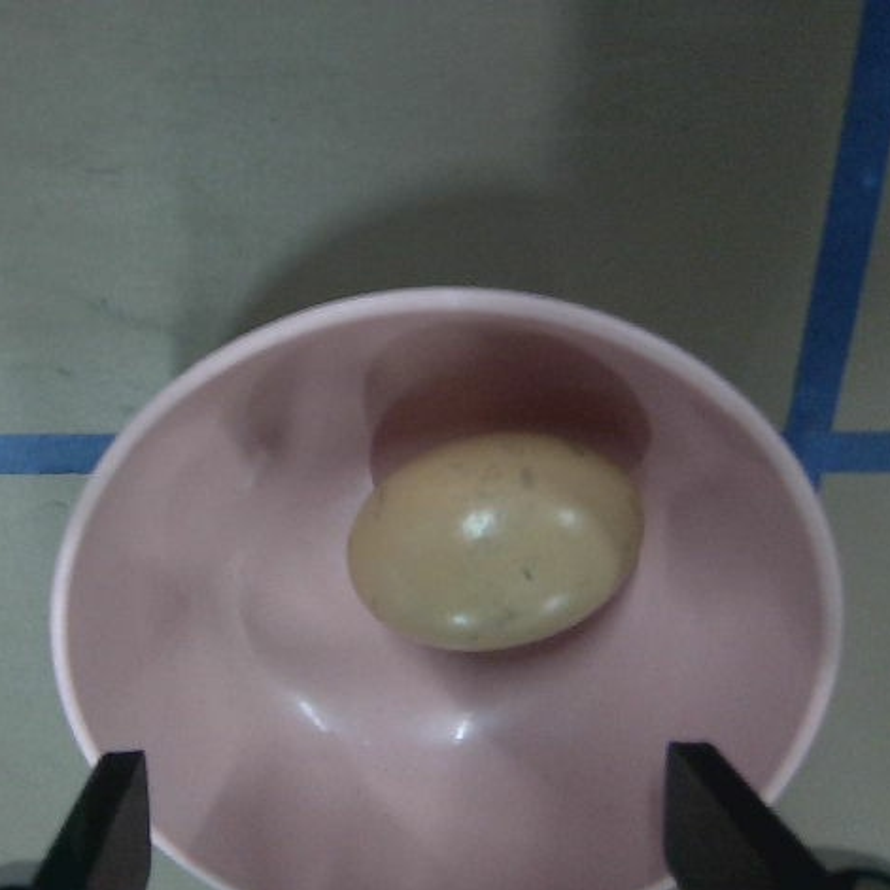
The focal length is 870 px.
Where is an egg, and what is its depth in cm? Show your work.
Location: (496, 541)
Endpoints: (348, 541), (639, 541)
Apparent size = 639 − 348 = 291 px
Real size ≈ 5.8 cm
Depth = focal length × real size ÷ apparent size = 870 × 5.8 ÷ 291 = 17.3 cm
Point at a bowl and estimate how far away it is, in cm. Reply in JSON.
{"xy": [193, 624], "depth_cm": 19.4}
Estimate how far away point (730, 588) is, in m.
0.164
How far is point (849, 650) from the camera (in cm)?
21.0
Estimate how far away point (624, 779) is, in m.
0.182
